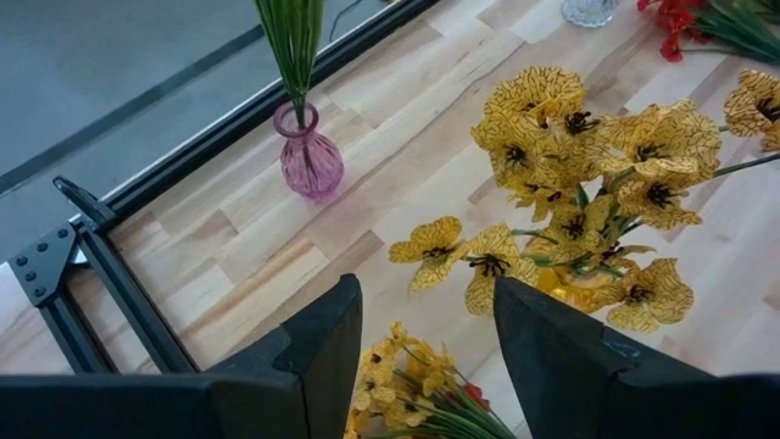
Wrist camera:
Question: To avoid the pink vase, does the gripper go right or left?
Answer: Right

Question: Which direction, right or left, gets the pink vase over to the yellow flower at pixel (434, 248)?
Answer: Right

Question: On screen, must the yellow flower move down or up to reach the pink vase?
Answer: Up

